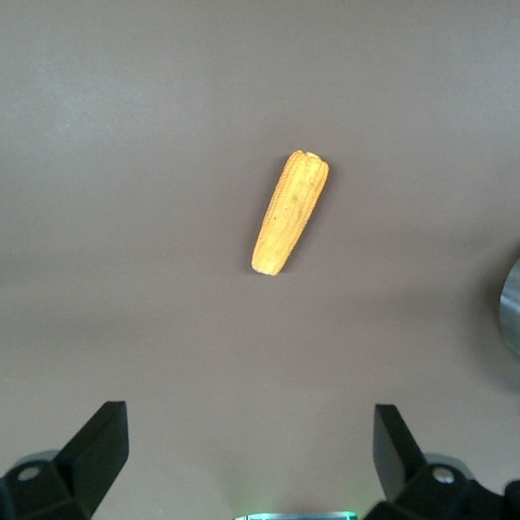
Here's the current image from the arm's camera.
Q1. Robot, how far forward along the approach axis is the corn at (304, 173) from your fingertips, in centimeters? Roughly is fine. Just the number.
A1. 33

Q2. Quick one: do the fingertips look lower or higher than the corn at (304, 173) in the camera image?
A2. lower

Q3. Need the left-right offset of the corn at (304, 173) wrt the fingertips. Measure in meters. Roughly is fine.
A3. 0.04 right

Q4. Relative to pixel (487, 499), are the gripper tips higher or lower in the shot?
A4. higher

